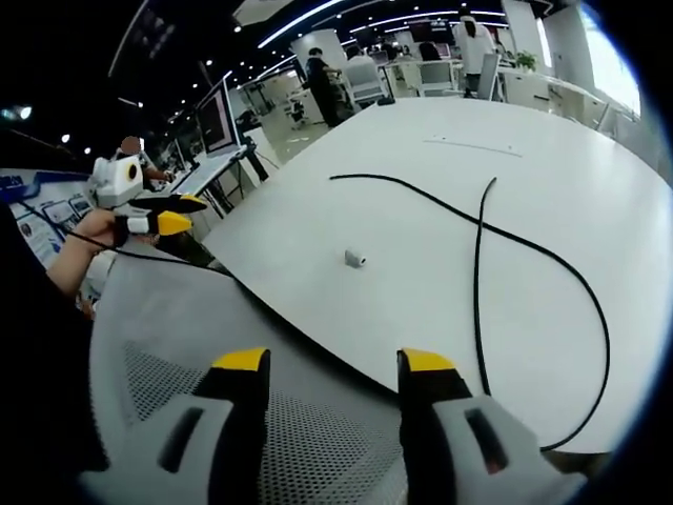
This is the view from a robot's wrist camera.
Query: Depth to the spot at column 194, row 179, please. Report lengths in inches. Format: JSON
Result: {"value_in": 24.2}
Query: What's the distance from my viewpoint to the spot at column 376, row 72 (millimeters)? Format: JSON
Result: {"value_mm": 1936}
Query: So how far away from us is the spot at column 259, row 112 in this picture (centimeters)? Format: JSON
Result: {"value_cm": 447.3}
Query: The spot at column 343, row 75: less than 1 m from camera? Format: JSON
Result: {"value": false}
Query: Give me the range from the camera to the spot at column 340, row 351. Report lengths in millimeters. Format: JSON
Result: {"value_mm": 253}
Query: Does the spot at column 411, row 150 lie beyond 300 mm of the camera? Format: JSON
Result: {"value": true}
